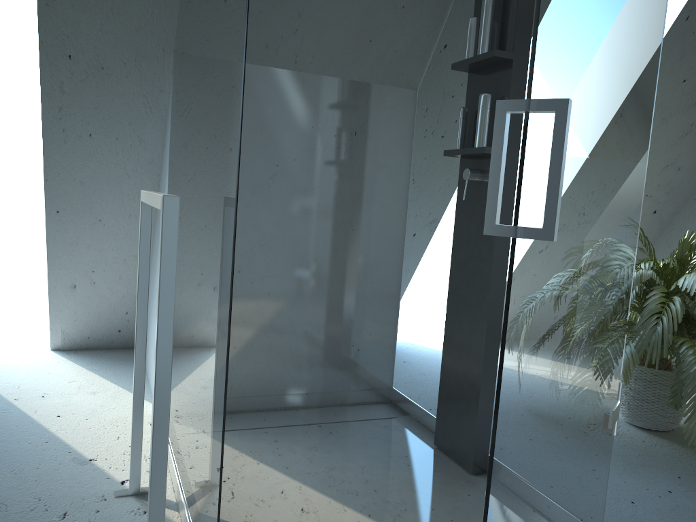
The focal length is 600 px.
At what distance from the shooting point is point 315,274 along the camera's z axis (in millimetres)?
2500

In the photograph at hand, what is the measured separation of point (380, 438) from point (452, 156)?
1.08 metres

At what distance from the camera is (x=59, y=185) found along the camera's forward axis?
2.44m

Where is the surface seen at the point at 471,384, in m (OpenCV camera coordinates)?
(0.42, 0.42, 2.03)

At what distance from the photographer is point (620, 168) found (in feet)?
3.80

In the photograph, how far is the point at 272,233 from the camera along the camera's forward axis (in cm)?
241

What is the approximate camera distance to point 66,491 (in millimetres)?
1703

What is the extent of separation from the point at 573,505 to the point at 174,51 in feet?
6.25

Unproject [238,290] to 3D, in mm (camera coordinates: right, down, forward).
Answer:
(-434, 117, 2384)

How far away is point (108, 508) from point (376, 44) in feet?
6.09

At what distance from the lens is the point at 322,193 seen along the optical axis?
2.47m

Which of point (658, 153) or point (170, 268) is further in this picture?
point (658, 153)

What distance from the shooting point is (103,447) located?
2.00m

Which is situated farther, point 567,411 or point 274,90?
point 274,90

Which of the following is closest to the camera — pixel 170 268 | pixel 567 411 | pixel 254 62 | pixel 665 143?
pixel 567 411

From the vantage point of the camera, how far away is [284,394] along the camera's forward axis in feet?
8.24

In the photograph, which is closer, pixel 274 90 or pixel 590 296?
pixel 590 296

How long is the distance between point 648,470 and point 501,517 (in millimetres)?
1724

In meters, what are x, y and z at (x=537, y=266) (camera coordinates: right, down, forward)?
(0.23, 0.01, 0.74)

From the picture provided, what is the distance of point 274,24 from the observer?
2214 mm

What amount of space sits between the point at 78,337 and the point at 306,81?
1776 mm

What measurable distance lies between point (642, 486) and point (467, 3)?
180 centimetres

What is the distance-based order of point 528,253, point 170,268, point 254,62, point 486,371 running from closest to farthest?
point 528,253, point 170,268, point 486,371, point 254,62
